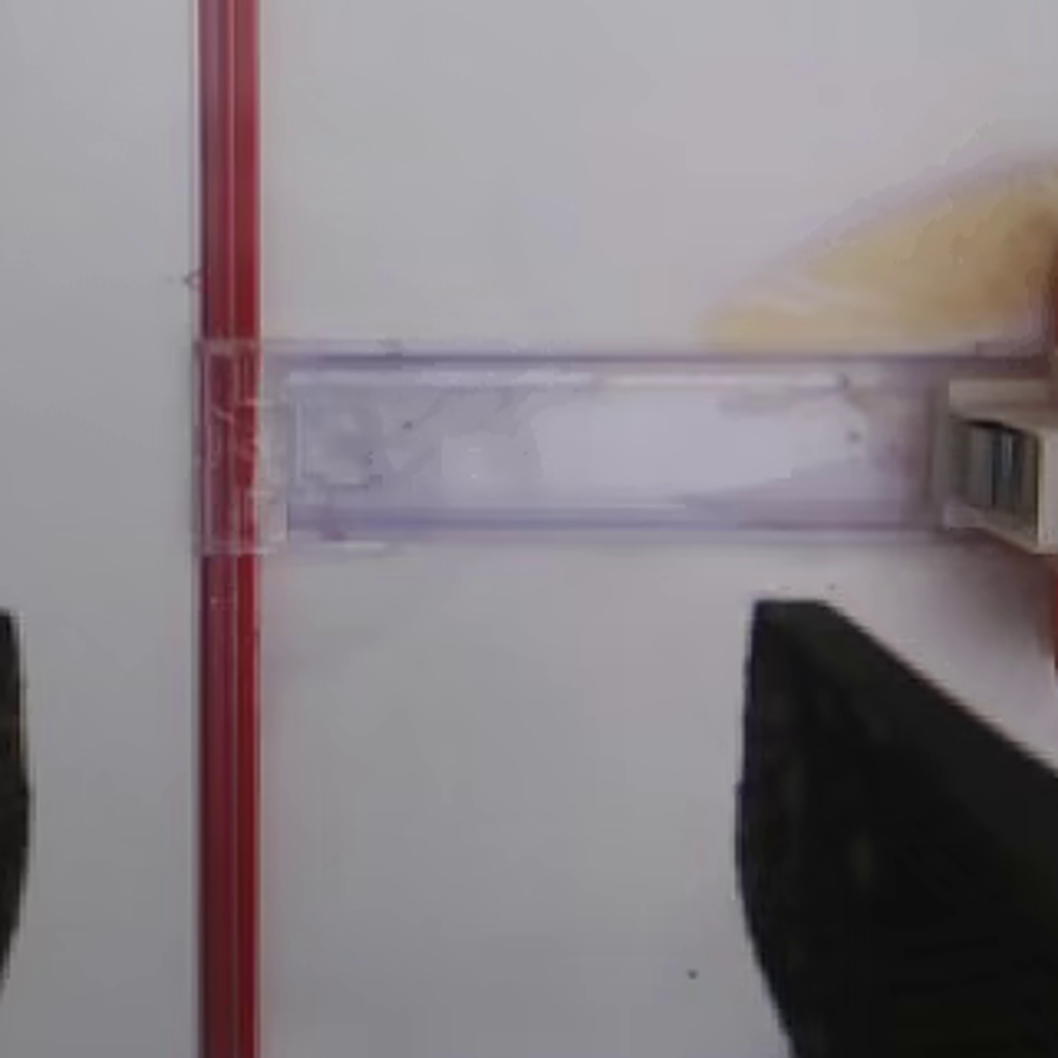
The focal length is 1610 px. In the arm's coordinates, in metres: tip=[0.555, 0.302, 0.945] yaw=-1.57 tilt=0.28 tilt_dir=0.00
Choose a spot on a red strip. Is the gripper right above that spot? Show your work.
Red strip: at (219, 697)
Going straight down, the gripper lands at: (367, 408)
Offset right in the picture ≈ -0.027 m
Offset up in the picture ≈ -0.054 m
Picture right, in the arm's axes = (cos(yaw), sin(yaw)) = (cos(-1.57), sin(-1.57)) = (0.001, -1.000)
Picture up, in the arm's axes = (-sin(yaw), cos(yaw)) = (1.000, 0.001)
Move = offset right × picture right + offset up × picture up = -0.027 × (0.001, -1.000) + (-0.054) × (1.000, 0.001) = (-0.054, 0.027) m
New position = tip + move = (0.555, 0.302) + (-0.054, 0.027) = (0.501, 0.329) m
Length of the move = √((-0.054)² + 0.027²) = 0.060 m
Lined up (within 0.02 m)? 0.060 ≥ 0.02, so no
